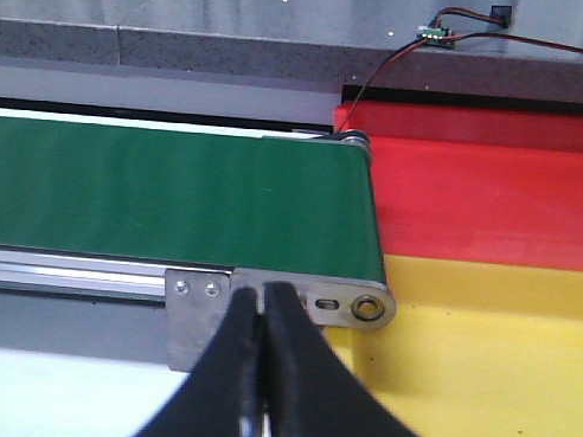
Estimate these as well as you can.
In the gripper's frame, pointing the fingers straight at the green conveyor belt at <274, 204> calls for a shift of 1cm to the right and 7cm down.
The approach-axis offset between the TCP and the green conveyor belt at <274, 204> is 22cm.
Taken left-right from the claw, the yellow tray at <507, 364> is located 14cm to the right.
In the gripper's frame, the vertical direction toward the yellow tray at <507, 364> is down.
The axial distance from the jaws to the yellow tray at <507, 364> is 18cm.
